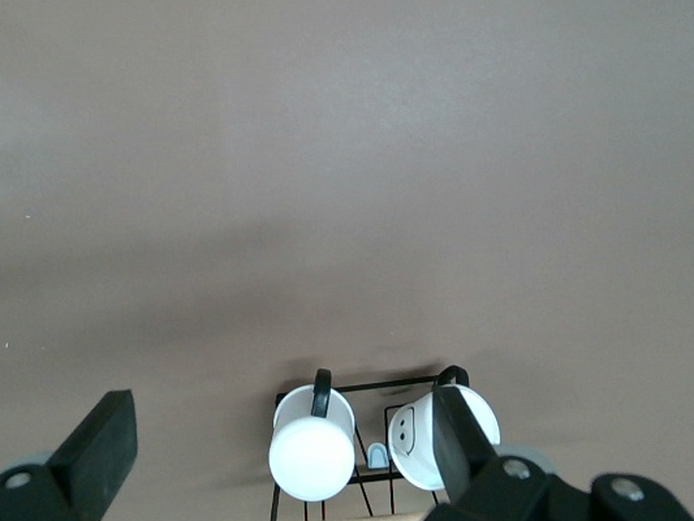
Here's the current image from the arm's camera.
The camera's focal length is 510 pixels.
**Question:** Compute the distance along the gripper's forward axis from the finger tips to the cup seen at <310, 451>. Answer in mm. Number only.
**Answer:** 314

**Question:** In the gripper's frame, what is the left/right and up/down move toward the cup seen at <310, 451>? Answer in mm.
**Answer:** 6 to the right and 216 down

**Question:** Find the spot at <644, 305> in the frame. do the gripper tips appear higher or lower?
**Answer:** lower

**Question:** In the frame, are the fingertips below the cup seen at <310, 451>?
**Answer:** no

